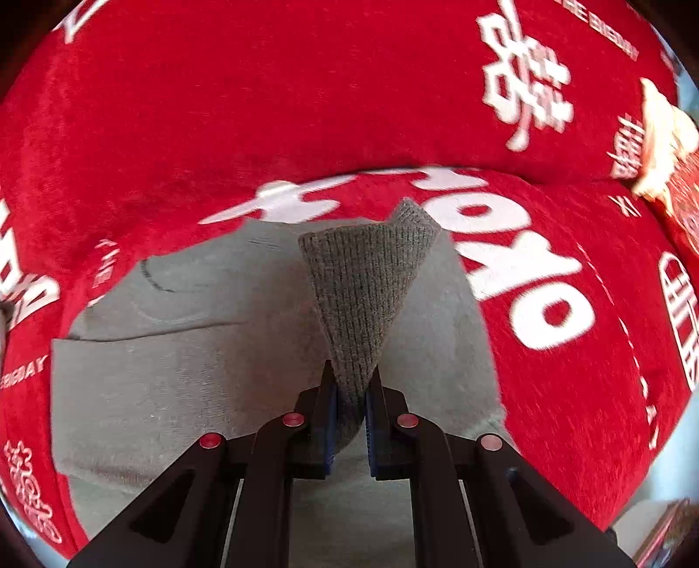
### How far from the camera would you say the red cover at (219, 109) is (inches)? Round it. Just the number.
6

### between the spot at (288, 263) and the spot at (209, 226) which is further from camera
spot at (209, 226)

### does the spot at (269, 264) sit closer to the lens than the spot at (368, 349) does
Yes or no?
No

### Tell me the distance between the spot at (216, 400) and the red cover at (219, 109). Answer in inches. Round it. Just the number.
9

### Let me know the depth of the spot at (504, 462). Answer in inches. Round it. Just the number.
2

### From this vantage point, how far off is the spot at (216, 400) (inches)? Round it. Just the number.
6

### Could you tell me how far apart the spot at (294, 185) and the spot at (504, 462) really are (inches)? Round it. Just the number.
12

